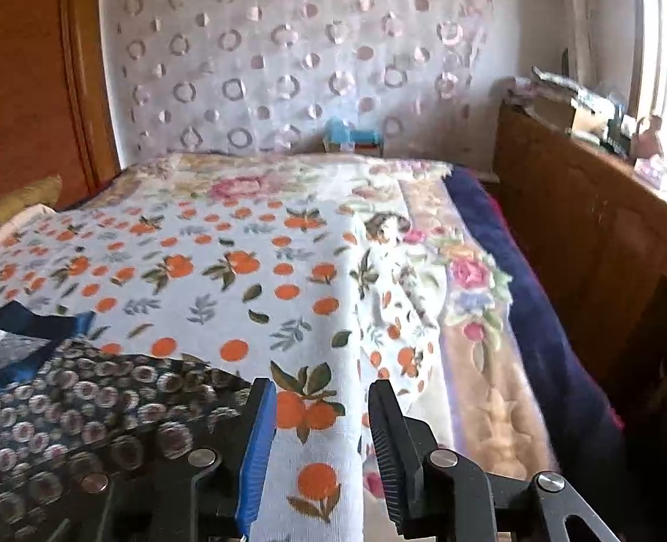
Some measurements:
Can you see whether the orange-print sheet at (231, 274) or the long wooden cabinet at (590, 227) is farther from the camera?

the long wooden cabinet

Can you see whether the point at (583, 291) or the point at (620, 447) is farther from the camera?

the point at (583, 291)

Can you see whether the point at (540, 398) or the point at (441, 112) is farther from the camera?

the point at (441, 112)

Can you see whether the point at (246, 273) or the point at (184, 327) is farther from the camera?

the point at (246, 273)

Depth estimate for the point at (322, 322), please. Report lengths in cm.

about 27.9 centimetres

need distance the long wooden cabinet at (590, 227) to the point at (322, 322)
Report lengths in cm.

about 133.0 centimetres

